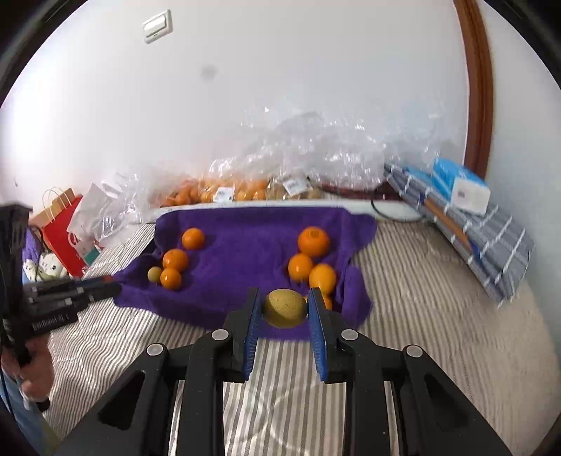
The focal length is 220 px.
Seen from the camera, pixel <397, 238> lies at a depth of 318mm.
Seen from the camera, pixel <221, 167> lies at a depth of 483mm.
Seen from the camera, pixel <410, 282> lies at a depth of 249mm.
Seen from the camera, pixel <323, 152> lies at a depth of 419mm.
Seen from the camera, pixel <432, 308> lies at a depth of 211mm.
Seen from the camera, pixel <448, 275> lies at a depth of 240mm.
